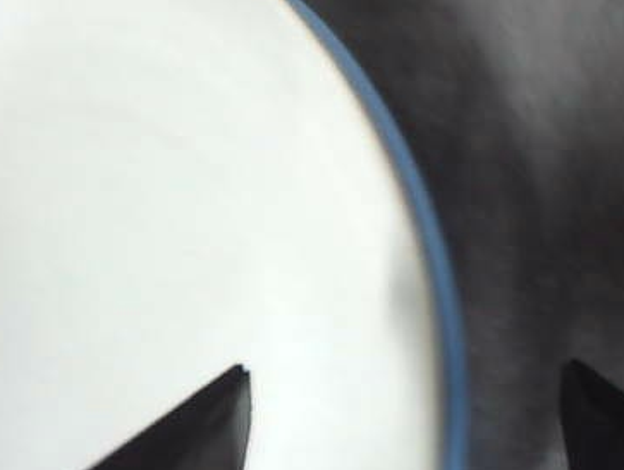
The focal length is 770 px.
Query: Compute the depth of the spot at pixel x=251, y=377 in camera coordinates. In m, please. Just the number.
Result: 0.17
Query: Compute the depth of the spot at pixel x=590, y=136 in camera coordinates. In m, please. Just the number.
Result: 0.14
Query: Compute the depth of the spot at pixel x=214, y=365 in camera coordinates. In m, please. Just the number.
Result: 0.17
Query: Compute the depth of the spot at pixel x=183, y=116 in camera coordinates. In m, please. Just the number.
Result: 0.18
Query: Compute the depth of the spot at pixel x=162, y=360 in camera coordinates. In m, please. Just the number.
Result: 0.18
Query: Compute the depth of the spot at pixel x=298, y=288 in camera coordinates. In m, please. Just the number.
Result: 0.16
